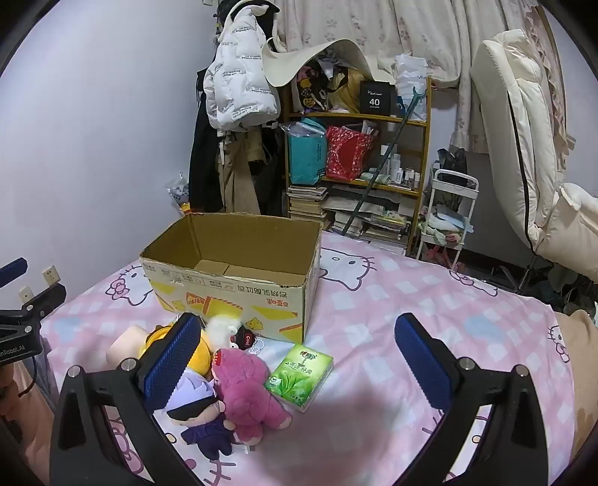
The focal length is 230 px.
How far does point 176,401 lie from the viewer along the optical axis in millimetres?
168

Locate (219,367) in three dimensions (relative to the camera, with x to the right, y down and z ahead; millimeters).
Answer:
(-84, 128, 214)

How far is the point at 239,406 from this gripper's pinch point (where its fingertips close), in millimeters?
143

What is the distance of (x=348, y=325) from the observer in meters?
0.322

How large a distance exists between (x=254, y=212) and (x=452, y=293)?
1.056m

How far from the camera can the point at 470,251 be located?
1124 mm

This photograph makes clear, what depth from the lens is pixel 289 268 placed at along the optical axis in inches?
15.59

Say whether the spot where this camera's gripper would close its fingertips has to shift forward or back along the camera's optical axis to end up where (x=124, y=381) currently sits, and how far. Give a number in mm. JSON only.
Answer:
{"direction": "back", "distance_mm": 79}

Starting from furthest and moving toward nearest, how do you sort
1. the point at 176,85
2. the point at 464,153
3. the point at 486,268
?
the point at 486,268
the point at 176,85
the point at 464,153

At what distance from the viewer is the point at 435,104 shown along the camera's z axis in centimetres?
87.0

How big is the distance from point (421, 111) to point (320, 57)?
1.696 ft

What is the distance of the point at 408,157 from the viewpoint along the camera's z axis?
3.450ft

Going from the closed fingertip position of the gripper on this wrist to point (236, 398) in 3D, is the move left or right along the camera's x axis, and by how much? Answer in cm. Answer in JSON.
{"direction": "left", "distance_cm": 6.3}

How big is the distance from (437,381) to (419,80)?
1.088m

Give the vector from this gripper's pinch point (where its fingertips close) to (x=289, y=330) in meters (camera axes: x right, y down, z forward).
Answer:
(-0.012, 0.067, 0.148)

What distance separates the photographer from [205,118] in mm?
956

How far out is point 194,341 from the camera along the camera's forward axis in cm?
9.3

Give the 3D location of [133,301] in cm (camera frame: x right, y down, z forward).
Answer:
(-30.7, 10.0, 34.5)

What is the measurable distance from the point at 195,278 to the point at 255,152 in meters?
1.038

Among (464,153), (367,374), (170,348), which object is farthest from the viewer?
(464,153)

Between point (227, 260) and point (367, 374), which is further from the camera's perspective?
point (227, 260)

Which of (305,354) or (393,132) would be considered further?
(393,132)

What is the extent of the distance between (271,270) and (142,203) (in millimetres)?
1055

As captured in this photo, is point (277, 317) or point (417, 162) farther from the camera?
point (417, 162)

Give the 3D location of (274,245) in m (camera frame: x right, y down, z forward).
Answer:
(-0.037, -0.005, 0.378)

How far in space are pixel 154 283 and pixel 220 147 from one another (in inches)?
36.90

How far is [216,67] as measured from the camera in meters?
0.717
